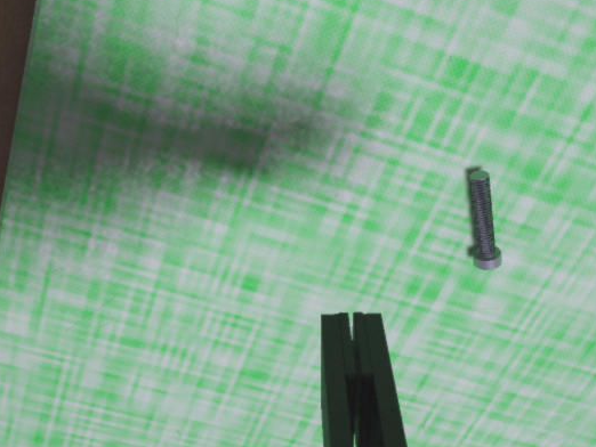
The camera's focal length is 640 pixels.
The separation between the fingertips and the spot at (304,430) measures 15 cm.
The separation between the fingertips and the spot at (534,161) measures 11 cm.
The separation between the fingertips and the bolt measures 10 cm.
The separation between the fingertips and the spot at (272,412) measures 14 cm.
